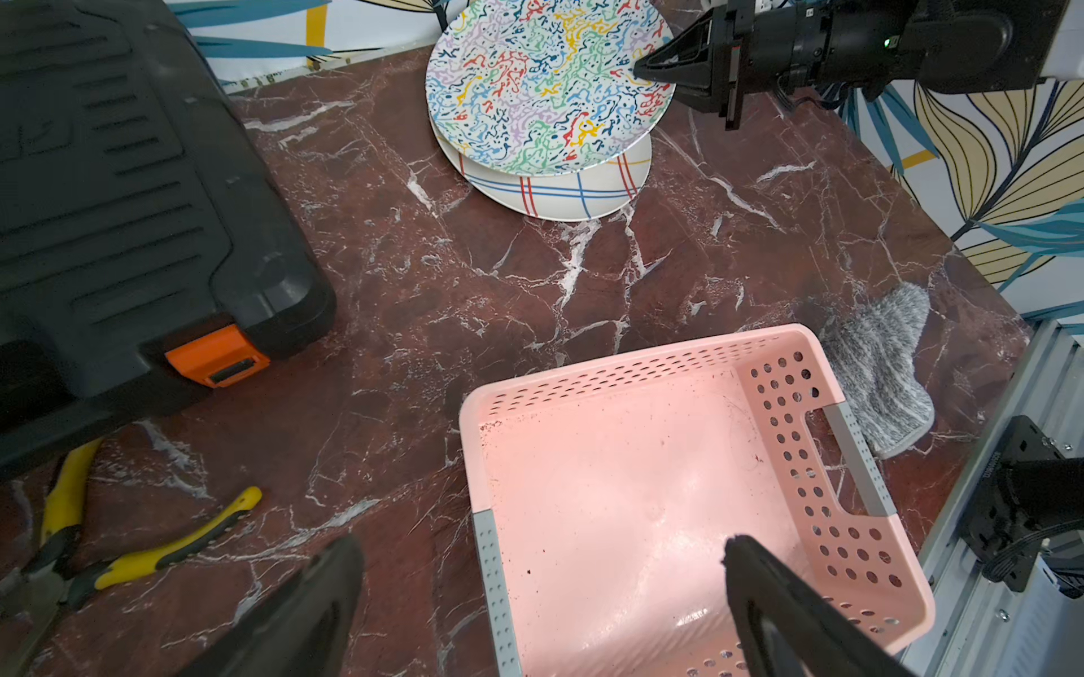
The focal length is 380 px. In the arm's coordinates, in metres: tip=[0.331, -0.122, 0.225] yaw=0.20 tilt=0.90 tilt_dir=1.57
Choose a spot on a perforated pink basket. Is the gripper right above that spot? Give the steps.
Perforated pink basket: pixel (634, 457)
Spot straight below the gripper: (483, 530)
Gap right in the image ≈ 0.136 m
Gap up in the image ≈ 0.049 m
Image right, in the arm's axes = (cos(yaw), sin(yaw)) = (cos(0.20), sin(0.20)) = (0.980, 0.199)
Image up, in the arm's axes = (-sin(yaw), cos(yaw)) = (-0.199, 0.980)
Move = gap right × image right + gap up × image up = 0.136 × (0.980, 0.199) + 0.049 × (-0.199, 0.980) = (0.124, 0.075) m
Goal = tip + move = (0.331, -0.122) + (0.124, 0.075) = (0.455, -0.047) m
Length of the move = √(0.124² + 0.075²) = 0.145 m
Lined up (within 0.02 m)? 0.145 ≥ 0.02, so no
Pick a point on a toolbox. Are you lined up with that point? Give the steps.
Toolbox: pixel (164, 283)
Spot straight below the gripper: (483, 530)
Gap right in the image ≈ -0.188 m
Gap up in the image ≈ 0.120 m
Image right, in the arm's axes = (cos(yaw), sin(yaw)) = (cos(0.20), sin(0.20)) = (0.980, 0.199)
Image up, in the arm's axes = (-sin(yaw), cos(yaw)) = (-0.199, 0.980)
Move = gap right × image right + gap up × image up = -0.188 × (0.980, 0.199) + 0.120 × (-0.199, 0.980) = (-0.208, 0.080) m
Goal = tip + move = (0.331, -0.122) + (-0.208, 0.080) = (0.123, -0.042) m
Length of the move = √((-0.208)² + 0.080²) = 0.223 m
Lined up (within 0.02 m)? 0.223 ≥ 0.02, so no
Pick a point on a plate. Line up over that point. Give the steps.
Plate: pixel (540, 104)
Spot straight below the gripper: (483, 530)
Gap right in the image ≈ 0.038 m
Gap up in the image ≈ 0.360 m
Image right, in the arm's axes = (cos(yaw), sin(yaw)) = (cos(0.20), sin(0.20)) = (0.980, 0.199)
Image up, in the arm's axes = (-sin(yaw), cos(yaw)) = (-0.199, 0.980)
Move = gap right × image right + gap up × image up = 0.038 × (0.980, 0.199) + 0.360 × (-0.199, 0.980) = (-0.034, 0.360) m
Goal = tip + move = (0.331, -0.122) + (-0.034, 0.360) = (0.297, 0.238) m
Length of the move = √((-0.034)² + 0.360²) = 0.362 m
Lined up before moving (within 0.02 m)? 0.362 ≥ 0.02, so no
